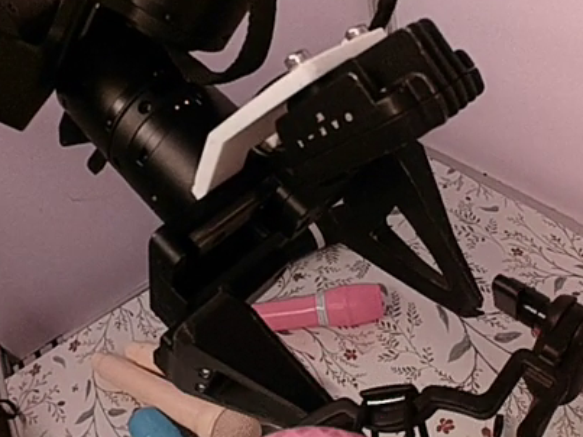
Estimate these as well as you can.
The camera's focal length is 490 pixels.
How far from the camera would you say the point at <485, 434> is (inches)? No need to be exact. around 15 in
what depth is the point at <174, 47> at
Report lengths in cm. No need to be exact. around 19 cm
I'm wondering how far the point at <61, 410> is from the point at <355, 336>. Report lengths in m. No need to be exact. around 0.35 m
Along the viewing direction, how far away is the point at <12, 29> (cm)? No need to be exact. around 17 cm
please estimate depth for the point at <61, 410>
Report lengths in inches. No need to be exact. around 20 in
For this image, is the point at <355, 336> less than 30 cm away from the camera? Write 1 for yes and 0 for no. 0
